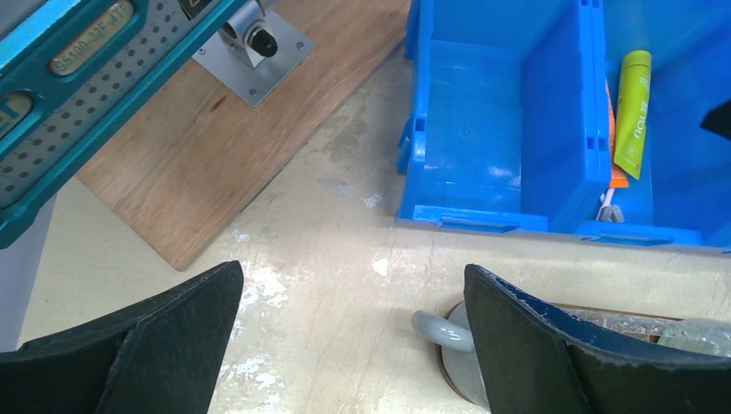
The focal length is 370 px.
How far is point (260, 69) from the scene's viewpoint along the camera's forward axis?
399 mm

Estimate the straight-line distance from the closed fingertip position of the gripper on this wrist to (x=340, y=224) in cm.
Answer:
24.3

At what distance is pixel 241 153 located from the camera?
38.3 centimetres

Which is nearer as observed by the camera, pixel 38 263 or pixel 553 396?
pixel 553 396

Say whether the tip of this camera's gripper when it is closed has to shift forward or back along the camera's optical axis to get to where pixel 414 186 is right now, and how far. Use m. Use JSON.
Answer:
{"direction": "forward", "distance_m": 0.163}

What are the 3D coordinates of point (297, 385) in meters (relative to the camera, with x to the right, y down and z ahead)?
(-0.070, 0.171, 0.357)

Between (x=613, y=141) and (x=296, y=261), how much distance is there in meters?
0.358

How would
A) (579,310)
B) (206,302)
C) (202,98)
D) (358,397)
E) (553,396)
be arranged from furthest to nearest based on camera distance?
(202,98)
(358,397)
(579,310)
(206,302)
(553,396)

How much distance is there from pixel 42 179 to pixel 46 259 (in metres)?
0.341

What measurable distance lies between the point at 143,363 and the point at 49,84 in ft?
0.233

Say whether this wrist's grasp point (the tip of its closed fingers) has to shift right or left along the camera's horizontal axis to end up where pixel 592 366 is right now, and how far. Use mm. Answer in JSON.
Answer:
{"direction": "right", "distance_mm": 45}

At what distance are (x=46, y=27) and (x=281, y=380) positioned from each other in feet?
1.128

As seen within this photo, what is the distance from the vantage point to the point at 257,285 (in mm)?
372

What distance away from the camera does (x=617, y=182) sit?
39.7 centimetres

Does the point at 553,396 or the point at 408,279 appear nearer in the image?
the point at 553,396

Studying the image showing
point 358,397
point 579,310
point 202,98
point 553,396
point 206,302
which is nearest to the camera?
point 553,396

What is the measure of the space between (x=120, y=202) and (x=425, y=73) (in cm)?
31.7

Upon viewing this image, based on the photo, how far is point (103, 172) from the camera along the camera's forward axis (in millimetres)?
370

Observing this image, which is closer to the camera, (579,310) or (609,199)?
(579,310)

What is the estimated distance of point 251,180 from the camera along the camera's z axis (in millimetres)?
379

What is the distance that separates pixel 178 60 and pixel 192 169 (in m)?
0.278

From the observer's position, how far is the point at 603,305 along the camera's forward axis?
1.280 ft

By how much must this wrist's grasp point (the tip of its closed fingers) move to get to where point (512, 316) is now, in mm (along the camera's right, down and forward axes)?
(45, 4, -51)

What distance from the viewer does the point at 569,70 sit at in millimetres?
334

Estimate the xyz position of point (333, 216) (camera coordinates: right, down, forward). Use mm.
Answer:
(-39, 8, 391)

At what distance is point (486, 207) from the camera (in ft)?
1.311

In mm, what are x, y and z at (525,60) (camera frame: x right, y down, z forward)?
(178, -169, 423)
